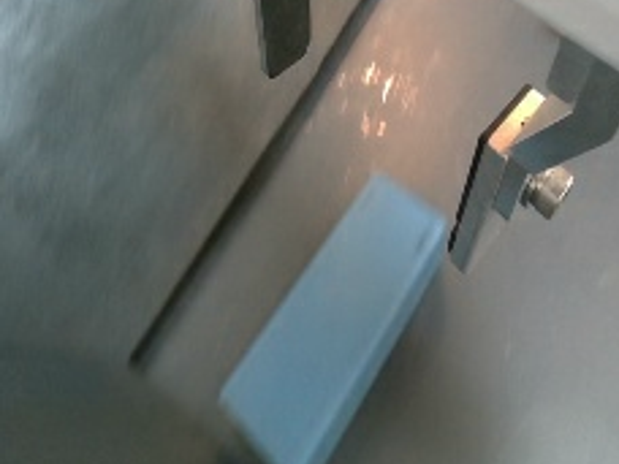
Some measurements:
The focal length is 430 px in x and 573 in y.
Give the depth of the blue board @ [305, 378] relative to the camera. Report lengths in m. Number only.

0.161

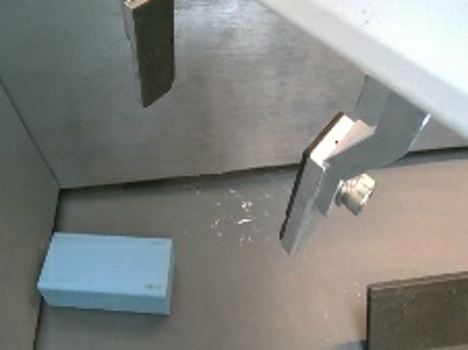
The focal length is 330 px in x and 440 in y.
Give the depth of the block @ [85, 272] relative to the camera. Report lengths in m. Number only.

0.252

